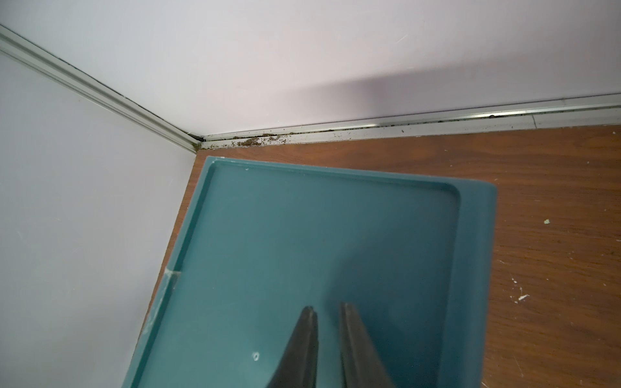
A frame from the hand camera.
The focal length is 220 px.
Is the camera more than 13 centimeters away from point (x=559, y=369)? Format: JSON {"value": true}
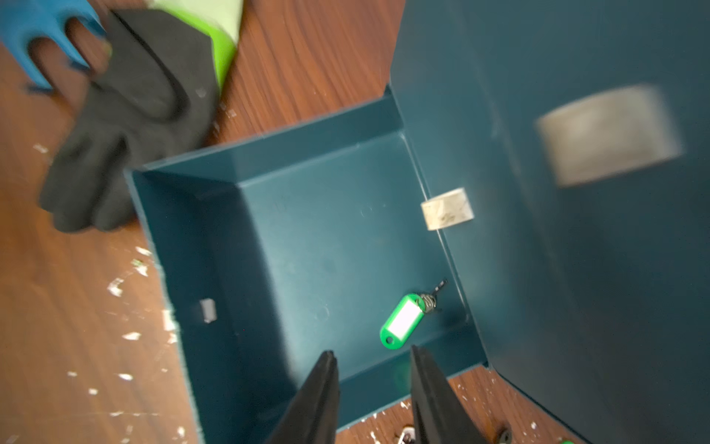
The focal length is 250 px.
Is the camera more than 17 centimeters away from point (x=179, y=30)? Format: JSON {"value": true}
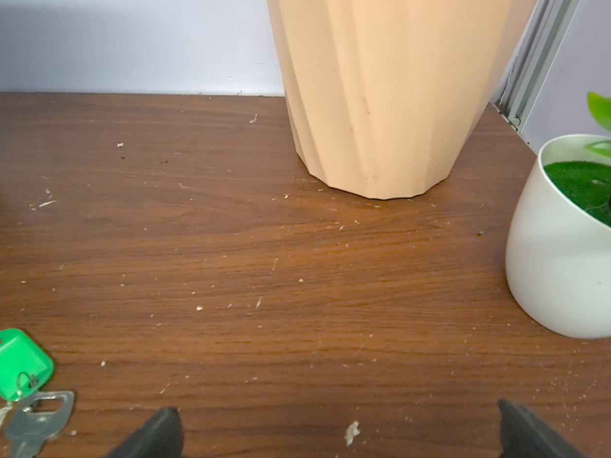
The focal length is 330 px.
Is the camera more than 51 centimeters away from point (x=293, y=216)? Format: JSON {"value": false}
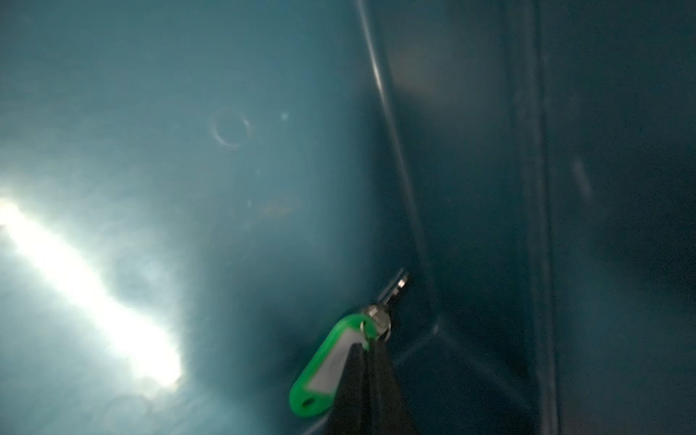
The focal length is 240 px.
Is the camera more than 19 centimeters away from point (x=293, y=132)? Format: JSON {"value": false}
